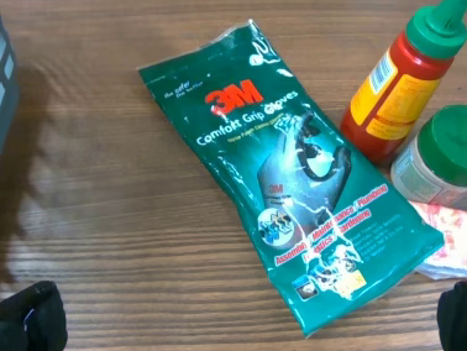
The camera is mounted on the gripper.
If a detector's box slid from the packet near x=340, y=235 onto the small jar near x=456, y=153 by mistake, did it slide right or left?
Right.
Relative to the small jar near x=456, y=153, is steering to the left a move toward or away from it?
Away from.
